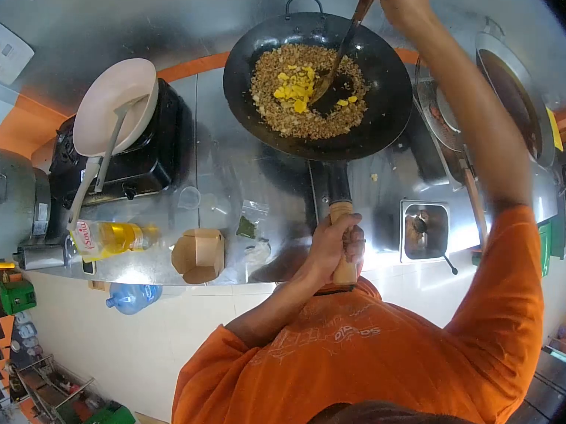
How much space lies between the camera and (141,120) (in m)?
0.417

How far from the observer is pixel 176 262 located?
501 mm

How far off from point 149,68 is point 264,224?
513 millimetres

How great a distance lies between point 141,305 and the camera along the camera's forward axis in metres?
1.119

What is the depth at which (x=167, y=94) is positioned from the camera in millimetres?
544

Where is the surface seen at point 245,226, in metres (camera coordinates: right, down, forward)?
(-0.101, 0.040, 0.605)

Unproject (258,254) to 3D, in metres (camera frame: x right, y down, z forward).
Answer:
(-0.063, 0.108, 0.574)

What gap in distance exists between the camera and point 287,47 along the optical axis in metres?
0.450

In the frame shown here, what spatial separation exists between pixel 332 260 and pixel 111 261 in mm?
710

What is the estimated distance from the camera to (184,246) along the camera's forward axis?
0.520 metres

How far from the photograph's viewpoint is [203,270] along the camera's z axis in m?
0.593

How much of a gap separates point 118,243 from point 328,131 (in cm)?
60.9

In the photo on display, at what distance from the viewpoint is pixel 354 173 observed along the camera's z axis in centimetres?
66.4

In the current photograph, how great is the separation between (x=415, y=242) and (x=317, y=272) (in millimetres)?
418

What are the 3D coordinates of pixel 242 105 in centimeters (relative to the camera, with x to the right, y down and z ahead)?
(-8.0, -21.9, 42.2)

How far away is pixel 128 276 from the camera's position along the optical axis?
24.03 inches
